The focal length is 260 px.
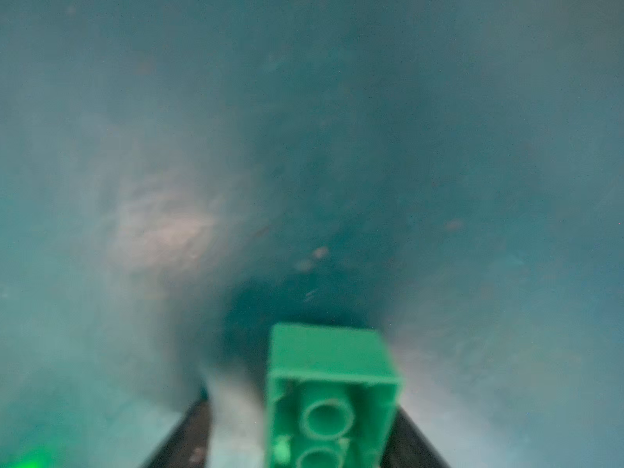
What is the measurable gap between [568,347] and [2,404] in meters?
0.196

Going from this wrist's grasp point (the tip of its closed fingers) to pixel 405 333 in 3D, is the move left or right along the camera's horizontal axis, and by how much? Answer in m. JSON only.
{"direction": "right", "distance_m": 0.038}

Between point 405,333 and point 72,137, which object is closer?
point 72,137

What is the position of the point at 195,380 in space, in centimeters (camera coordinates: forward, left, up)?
(8.3, 3.9, -4.6)

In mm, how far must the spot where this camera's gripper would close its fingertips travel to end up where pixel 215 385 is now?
26

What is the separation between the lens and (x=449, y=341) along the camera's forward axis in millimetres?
88

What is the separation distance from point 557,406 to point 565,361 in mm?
20

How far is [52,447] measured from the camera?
87mm

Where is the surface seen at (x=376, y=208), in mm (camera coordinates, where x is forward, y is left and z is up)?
(72, -17, 6)

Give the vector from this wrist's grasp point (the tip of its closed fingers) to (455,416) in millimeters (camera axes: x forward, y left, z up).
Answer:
(7, -61, -7)

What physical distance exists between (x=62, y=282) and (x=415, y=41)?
109mm

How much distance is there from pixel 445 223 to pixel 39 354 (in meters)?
0.131

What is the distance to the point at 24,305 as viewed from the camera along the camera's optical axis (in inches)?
2.78

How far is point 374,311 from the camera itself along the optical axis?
8.2 cm

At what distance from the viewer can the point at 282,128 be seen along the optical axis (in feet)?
0.211

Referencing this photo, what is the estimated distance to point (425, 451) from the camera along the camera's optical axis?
0.066 meters

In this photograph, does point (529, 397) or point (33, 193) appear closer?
point (33, 193)

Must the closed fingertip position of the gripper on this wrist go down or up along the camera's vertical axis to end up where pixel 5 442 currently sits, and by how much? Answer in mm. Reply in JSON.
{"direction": "down", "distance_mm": 18}

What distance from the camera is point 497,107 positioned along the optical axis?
0.068 meters

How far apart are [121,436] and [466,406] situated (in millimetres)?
128

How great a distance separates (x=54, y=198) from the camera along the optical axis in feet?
0.207

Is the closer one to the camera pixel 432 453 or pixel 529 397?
pixel 432 453

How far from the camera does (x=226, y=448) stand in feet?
0.304

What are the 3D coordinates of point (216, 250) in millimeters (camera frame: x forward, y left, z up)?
(71, 27, -4)
